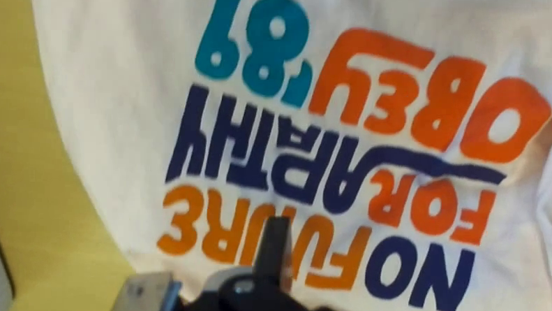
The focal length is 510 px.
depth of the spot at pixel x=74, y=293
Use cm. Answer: approximately 37.0 centimetres
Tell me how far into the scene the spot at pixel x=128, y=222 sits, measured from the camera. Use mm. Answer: approximately 325 millimetres
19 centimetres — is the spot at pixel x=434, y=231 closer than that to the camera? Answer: nope
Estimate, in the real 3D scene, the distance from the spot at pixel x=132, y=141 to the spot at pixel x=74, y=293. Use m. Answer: approximately 0.130 metres
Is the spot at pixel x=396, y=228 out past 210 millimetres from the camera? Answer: yep
